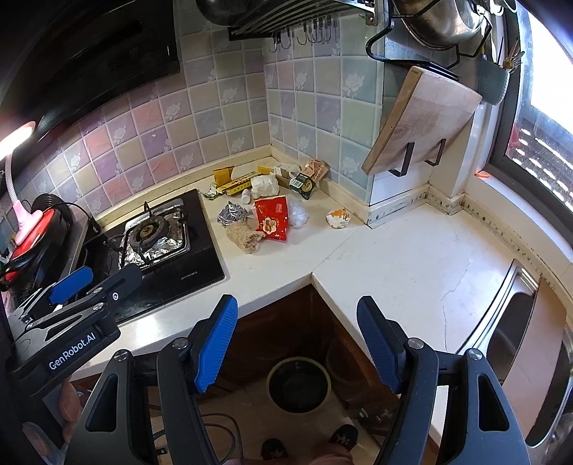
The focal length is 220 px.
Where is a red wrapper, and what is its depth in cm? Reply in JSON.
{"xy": [271, 210], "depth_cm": 48.4}
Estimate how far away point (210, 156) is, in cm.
72.2
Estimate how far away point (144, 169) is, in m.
0.614
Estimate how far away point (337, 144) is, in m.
0.491
